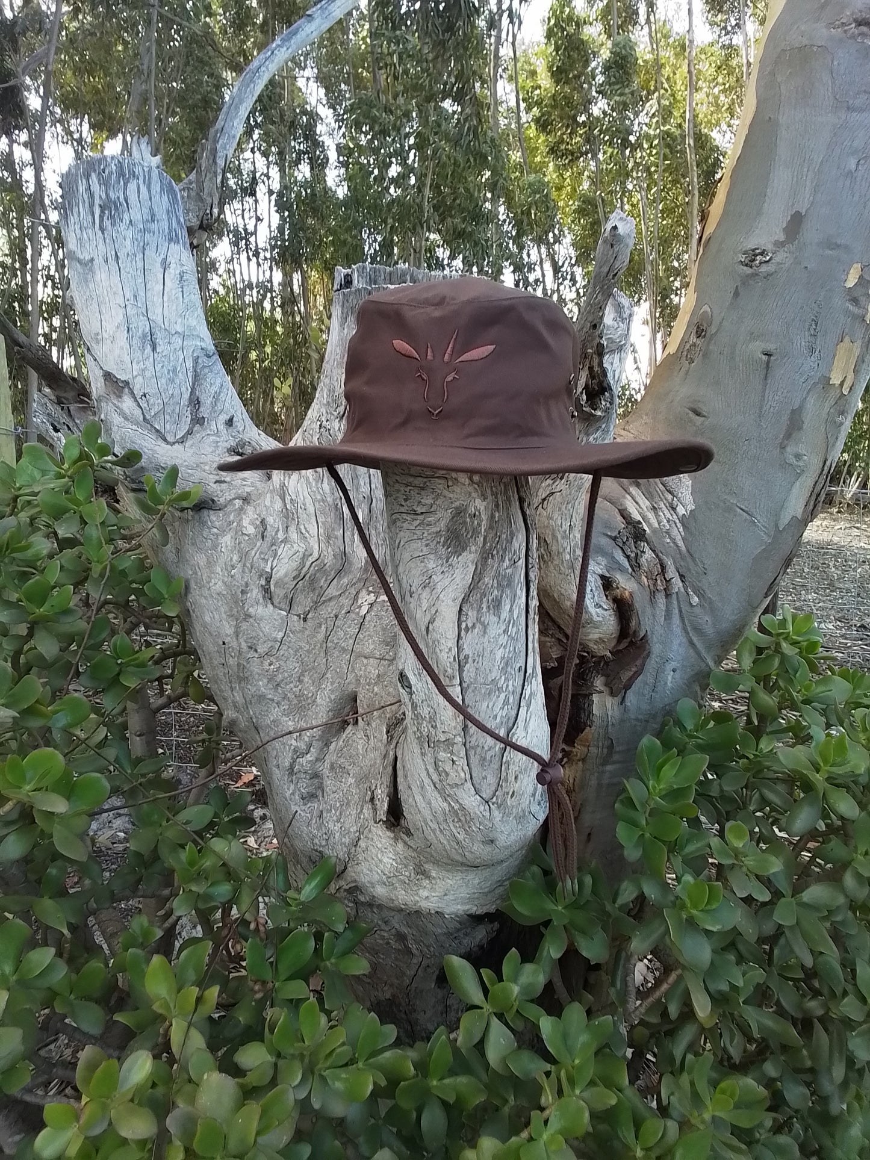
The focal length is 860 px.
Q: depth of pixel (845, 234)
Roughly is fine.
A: Depth: 800 mm.
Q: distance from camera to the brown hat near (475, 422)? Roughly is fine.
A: Approximately 589 mm.
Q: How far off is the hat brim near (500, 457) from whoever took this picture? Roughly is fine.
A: About 571 mm.
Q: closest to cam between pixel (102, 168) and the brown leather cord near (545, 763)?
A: That's the brown leather cord near (545, 763).
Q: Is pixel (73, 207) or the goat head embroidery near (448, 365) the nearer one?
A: I'd say the goat head embroidery near (448, 365).
